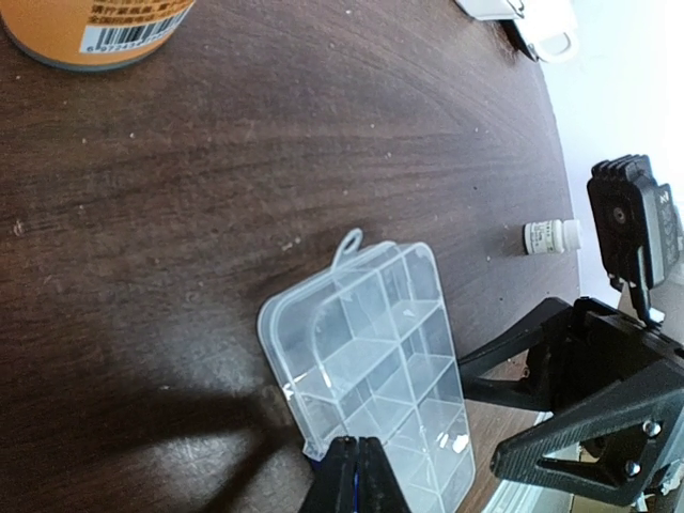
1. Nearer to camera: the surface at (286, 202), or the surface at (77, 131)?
The surface at (77, 131).
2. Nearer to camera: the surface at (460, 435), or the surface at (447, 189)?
The surface at (460, 435).
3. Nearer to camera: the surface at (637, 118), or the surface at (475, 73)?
The surface at (475, 73).
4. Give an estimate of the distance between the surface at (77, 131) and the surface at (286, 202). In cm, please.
About 6 cm.
